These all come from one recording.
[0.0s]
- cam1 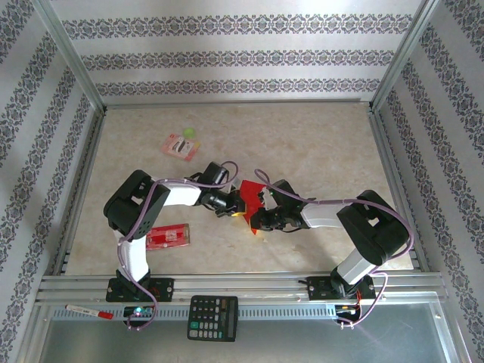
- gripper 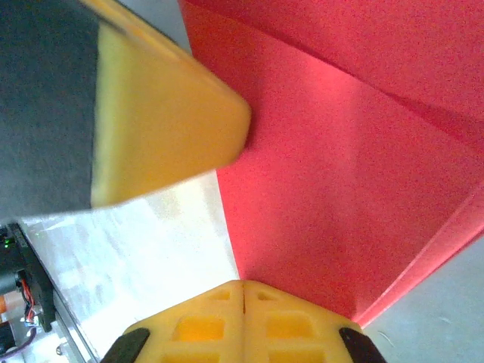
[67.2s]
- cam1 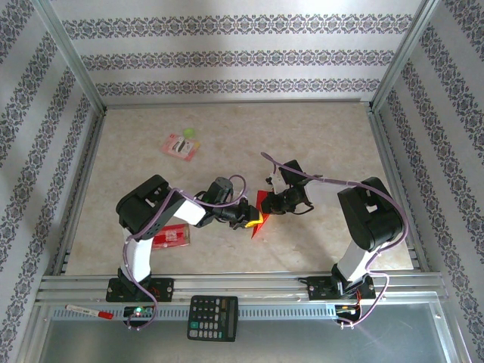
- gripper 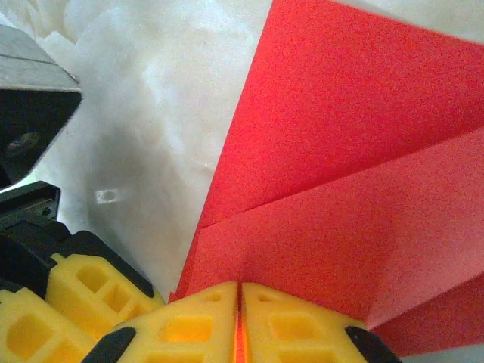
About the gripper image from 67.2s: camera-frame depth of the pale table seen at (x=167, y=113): 9.7 cm
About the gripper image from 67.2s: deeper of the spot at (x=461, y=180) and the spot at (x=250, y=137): The spot at (x=250, y=137)
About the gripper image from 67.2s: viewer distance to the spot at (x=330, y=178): 6.9 cm
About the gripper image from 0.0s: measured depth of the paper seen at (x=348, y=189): 6.6 cm
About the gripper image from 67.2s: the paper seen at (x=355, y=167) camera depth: 6.5 cm
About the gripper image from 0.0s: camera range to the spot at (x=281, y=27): 6.9 cm
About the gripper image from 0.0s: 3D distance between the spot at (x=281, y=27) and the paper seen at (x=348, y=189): 4.1 cm
